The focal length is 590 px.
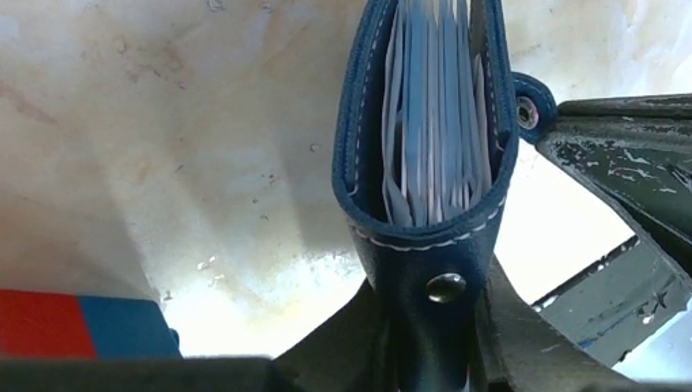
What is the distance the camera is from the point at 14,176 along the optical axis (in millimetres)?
123

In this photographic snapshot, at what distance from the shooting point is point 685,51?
0.226 meters

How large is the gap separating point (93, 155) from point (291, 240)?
5.8cm

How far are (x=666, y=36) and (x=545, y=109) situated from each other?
0.102 metres

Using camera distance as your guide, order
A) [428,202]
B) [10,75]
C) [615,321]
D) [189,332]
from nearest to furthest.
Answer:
[428,202] < [10,75] < [189,332] < [615,321]

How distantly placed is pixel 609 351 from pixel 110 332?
30.4cm

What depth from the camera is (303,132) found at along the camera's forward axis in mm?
151

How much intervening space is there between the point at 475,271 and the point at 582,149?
75 mm

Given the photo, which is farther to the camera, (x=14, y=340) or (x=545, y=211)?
(x=545, y=211)

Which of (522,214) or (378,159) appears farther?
(522,214)

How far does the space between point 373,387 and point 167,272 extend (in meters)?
0.096

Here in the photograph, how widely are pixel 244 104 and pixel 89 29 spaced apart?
0.035 metres

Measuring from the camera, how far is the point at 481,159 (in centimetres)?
9.1

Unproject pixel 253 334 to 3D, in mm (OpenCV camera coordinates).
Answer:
(-26, 41, 182)

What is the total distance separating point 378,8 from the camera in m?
0.110

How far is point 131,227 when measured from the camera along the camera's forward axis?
14.2cm

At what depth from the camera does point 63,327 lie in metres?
0.132

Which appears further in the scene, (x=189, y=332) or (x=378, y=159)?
(x=189, y=332)

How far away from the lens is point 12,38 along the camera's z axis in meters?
0.110

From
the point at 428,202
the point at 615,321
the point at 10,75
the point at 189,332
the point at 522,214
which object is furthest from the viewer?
the point at 615,321

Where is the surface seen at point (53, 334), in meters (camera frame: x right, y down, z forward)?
(-0.058, 0.028, 0.128)

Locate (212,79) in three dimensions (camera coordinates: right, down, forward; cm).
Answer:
(-2.8, -2.5, 13.2)

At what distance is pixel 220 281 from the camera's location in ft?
0.538
